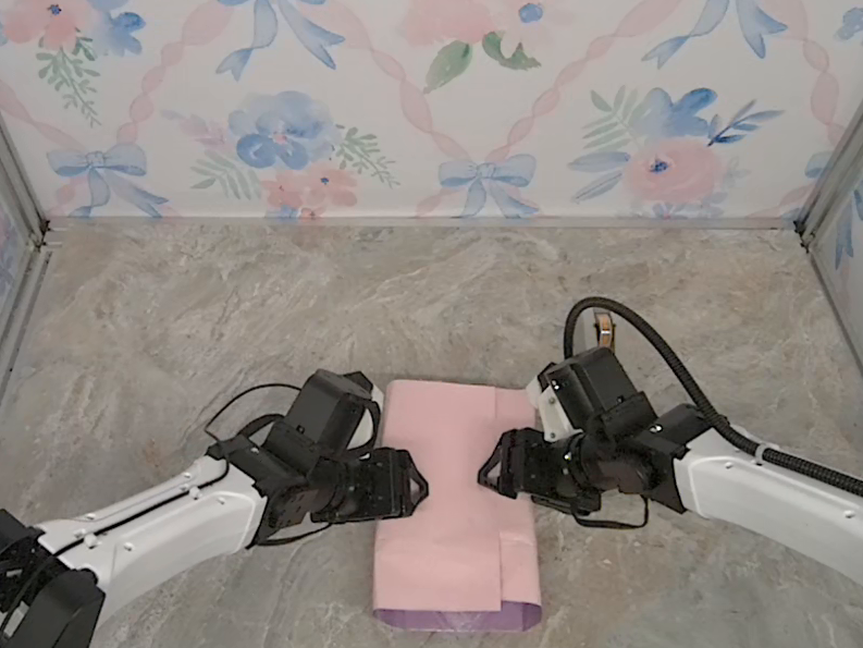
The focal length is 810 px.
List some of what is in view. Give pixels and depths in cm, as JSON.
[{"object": "purple wrapping paper sheet", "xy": [467, 557], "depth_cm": 83.7}, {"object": "black corrugated cable conduit", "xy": [755, 444], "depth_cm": 59.1}]
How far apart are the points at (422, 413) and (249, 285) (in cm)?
35.9
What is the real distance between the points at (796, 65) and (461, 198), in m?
0.488
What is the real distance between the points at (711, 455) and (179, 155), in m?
0.858
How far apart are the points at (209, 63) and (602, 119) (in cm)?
55.0
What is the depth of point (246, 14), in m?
1.025
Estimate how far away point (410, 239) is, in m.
1.240
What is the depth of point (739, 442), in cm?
60.4
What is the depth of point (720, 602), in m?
0.887
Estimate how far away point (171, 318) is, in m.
1.129
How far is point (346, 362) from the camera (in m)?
1.087
